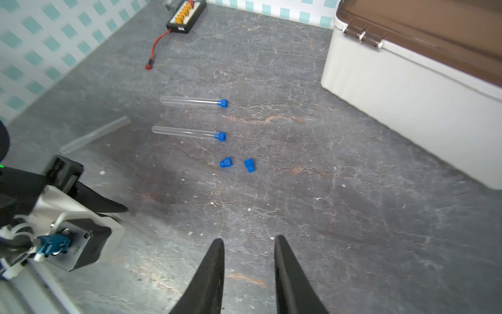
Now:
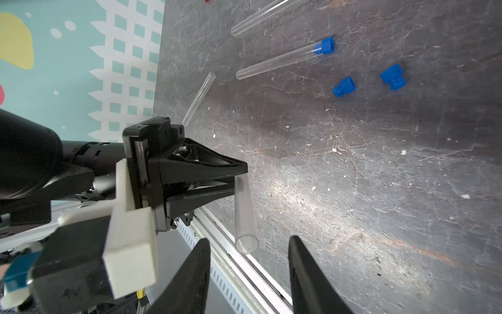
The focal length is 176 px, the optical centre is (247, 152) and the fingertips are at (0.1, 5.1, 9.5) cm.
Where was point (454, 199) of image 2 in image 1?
[267, 240]
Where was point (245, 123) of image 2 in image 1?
[145, 168]
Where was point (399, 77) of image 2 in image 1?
[251, 165]
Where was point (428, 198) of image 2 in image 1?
[256, 240]
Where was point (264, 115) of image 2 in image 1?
[166, 166]
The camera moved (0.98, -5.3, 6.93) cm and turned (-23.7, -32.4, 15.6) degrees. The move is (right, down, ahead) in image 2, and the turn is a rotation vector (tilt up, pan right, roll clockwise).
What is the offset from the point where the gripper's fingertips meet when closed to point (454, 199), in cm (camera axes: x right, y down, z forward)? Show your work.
Match in image 1: (267, 240)
Lens distortion: small
Without the rotation = (267, 240) rotated by (23.7, 32.4, -15.6) degrees = (398, 147)
Shift in x = 398 - 454 = -56 px
Pixels from centre = 398 - 247 = 151 px
Depth = (focal length * move right - pixels from centre * move ahead) / shift = (176 * 0.98 - 151 * 6.93) / (-56) = (172.48 - 1046.43) / (-56) = -873.95 / (-56) = 15.6 cm
Right of the camera ≈ 18.5 cm
Down from the camera ≈ 3.9 cm
From the fingertips = (right, down, depth) - fingertips = (18.5, 3.9, 15.6) - (0.1, 5.1, 9.5) = (18.4, -1.2, 6.1) cm
Between the fingers? no
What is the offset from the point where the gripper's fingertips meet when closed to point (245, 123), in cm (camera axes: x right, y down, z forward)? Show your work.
Match in image 1: (145, 168)
Lens distortion: small, but non-square pixels can throw off triangulation
Estimated depth ≈ 31.6 cm
Right of the camera ≈ -0.4 cm
Down from the camera ≈ -4.9 cm
From the fingertips = (right, down, depth) - fingertips = (-0.4, -4.9, 31.6) - (0.1, 5.1, 9.5) = (-0.5, -10.0, 22.1) cm
Between the fingers? no
